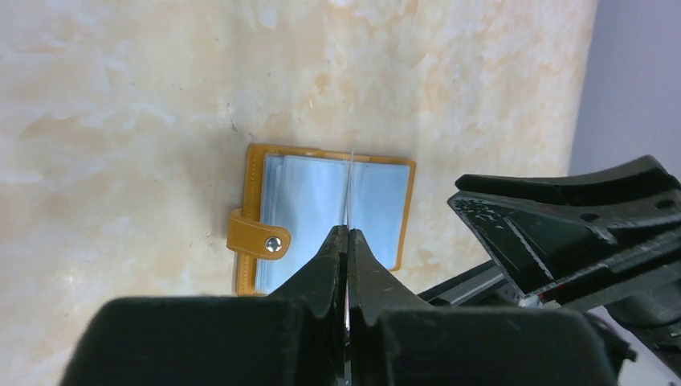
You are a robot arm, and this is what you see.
1. please estimate depth for the point at 21,202
Give it in cm.
15.6 centimetres
2. From where the camera sits, does the point at 267,26 lie nearer than the point at 111,55? (yes/no)
No
3. Is the point at 466,234 less than 20 centimetres from the camera? (yes/no)
No
